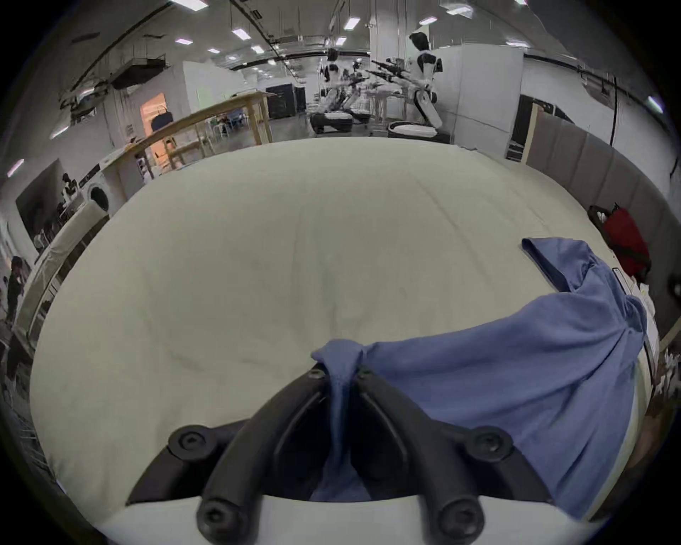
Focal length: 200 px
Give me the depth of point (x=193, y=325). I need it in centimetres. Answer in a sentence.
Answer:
Point (x=193, y=325) sits about 15.0 centimetres away.
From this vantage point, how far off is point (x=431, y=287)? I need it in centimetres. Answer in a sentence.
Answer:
Point (x=431, y=287) sits about 17.4 centimetres away.
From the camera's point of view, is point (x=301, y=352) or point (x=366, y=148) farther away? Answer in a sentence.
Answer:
Point (x=366, y=148) is more distant.
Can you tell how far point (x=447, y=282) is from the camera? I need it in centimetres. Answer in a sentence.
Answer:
It's 17.7 centimetres away.
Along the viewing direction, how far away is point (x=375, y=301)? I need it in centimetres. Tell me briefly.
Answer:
Roughly 16.6 centimetres from the viewpoint.
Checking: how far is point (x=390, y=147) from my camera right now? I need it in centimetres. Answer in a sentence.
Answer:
The camera is 54.2 centimetres from point (x=390, y=147).
